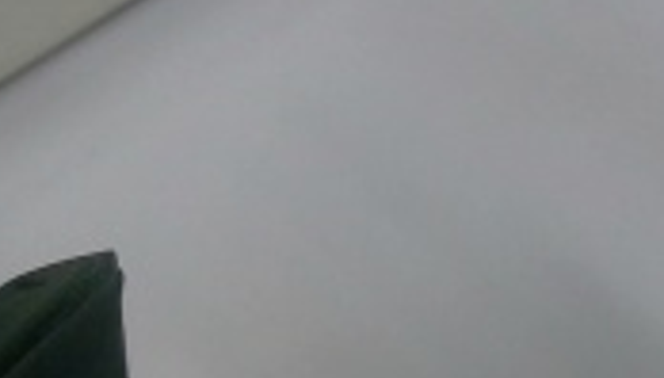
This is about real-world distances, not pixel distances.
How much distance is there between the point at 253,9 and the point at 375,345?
0.539ft

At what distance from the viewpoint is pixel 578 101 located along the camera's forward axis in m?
0.30

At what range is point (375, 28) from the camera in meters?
0.34

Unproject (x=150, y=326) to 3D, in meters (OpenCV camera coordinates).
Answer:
(-0.059, 0.045, 0.274)

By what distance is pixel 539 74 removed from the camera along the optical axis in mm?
316

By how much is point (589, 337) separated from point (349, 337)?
0.07 metres

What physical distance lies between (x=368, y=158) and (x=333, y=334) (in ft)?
0.23

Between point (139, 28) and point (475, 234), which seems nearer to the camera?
point (475, 234)

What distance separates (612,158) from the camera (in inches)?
11.37

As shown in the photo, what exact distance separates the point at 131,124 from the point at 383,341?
13.6 centimetres

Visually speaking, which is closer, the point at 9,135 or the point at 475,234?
the point at 475,234

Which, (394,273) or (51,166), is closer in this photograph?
(394,273)

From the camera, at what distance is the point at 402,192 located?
0.29 m

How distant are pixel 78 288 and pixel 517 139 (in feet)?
0.77

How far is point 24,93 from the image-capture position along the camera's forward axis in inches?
13.51

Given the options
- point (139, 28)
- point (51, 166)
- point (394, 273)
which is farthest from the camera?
point (139, 28)

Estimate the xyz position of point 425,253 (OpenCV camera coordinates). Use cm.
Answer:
(3.2, 2.2, 27.6)

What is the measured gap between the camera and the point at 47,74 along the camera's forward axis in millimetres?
348

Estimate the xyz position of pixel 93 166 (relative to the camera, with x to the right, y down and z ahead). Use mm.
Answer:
(-88, -8, 317)

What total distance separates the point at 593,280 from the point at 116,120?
7.42 inches

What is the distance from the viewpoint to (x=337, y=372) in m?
0.26

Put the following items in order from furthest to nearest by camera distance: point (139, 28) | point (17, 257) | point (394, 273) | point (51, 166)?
1. point (139, 28)
2. point (51, 166)
3. point (17, 257)
4. point (394, 273)

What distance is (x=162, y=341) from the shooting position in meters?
0.27
